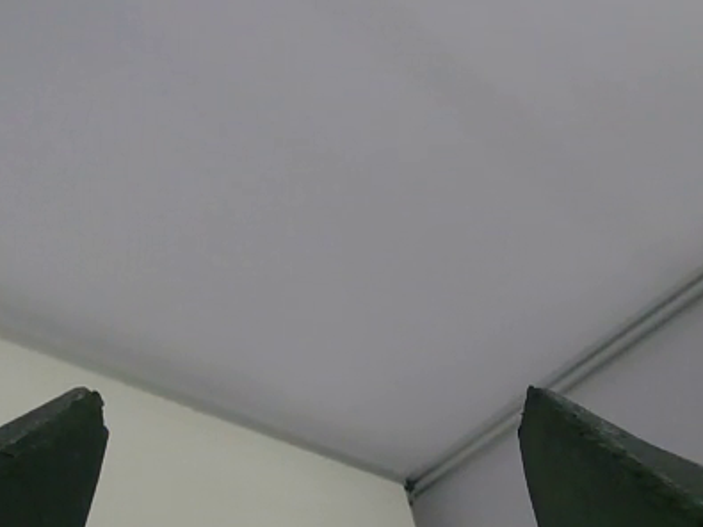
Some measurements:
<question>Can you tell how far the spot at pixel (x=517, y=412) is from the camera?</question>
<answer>112.1 centimeters</answer>
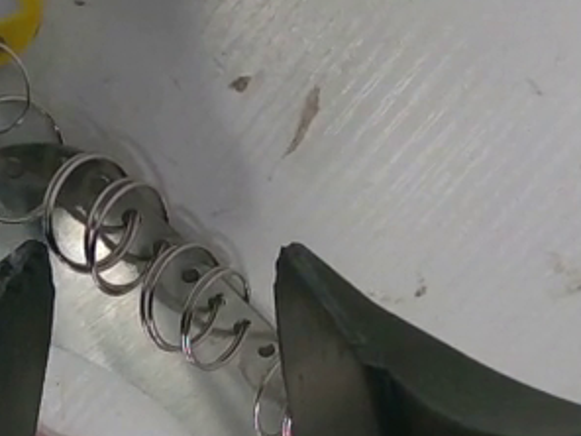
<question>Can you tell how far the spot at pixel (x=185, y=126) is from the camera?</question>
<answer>15.2 centimeters</answer>
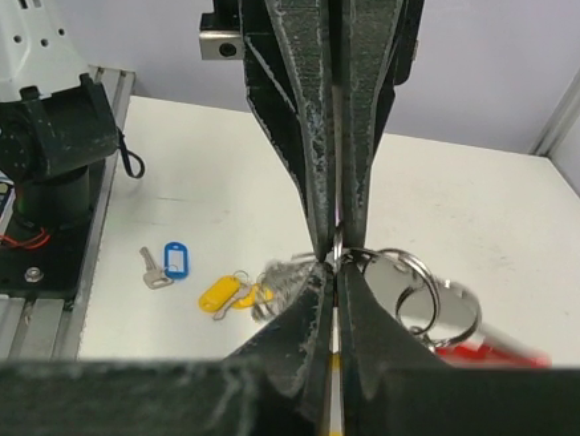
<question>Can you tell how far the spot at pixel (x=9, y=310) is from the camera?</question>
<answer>44.7 centimeters</answer>
